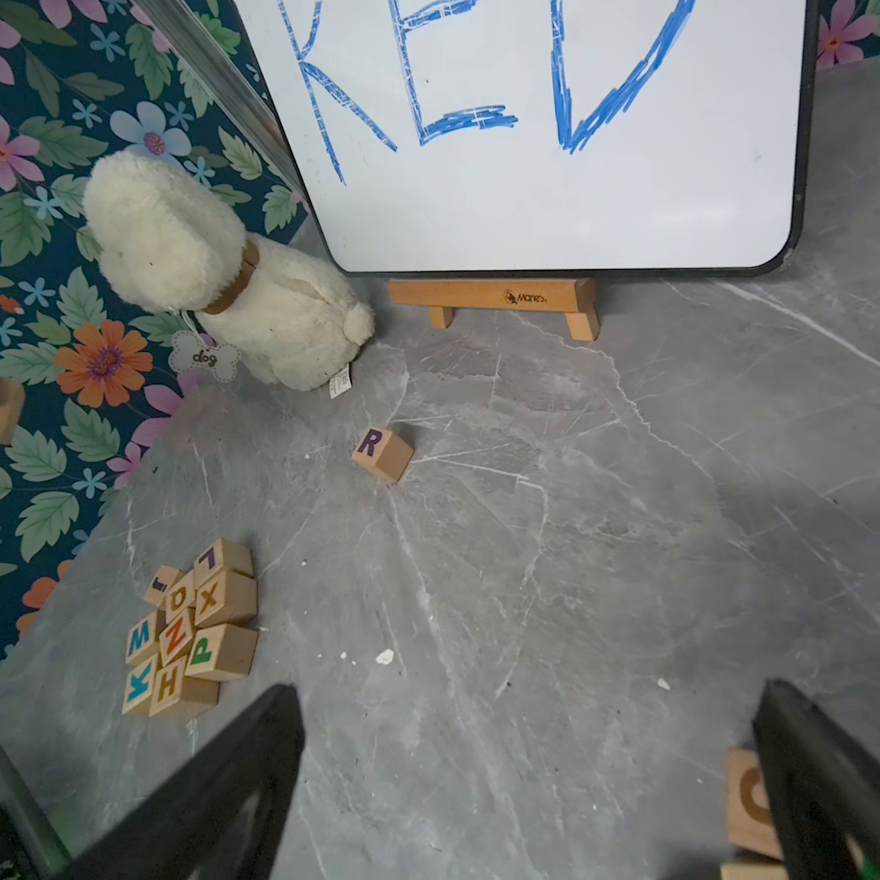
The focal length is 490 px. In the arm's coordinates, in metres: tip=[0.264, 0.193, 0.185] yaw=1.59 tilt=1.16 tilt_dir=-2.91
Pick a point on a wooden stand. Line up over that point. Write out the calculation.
Wooden stand: pixel (539, 295)
Spot straight below the gripper: (692, 781)
Gap right in the image ≈ -0.038 m
Gap up in the image ≈ 0.264 m
Image right, in the arm's axes = (cos(yaw), sin(yaw)) = (cos(1.59), sin(1.59)) = (-0.019, 1.000)
Image up, in the arm's axes = (-sin(yaw), cos(yaw)) = (-1.000, -0.019)
Move = gap right × image right + gap up × image up = -0.038 × (-0.019, 1.000) + 0.264 × (-1.000, -0.019) = (-0.263, -0.043) m
New position = tip + move = (0.264, 0.193) + (-0.263, -0.043) = (0.001, 0.150) m
Distance to move = √((-0.263)² + (-0.043)²) = 0.266 m
Lined up to begin with (within 0.02 m)? 0.266 ≥ 0.02, so no
